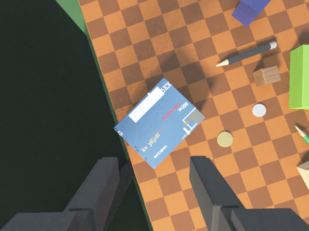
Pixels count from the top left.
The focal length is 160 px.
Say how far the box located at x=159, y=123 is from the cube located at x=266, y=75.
173 millimetres
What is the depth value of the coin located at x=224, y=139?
248 millimetres
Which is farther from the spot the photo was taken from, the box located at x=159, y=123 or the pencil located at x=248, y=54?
The pencil
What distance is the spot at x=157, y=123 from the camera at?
209 millimetres
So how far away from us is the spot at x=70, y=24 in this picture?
952 millimetres
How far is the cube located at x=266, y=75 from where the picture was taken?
228 millimetres
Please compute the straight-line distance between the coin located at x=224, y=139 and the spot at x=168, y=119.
106 millimetres
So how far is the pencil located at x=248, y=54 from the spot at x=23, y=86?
551 millimetres
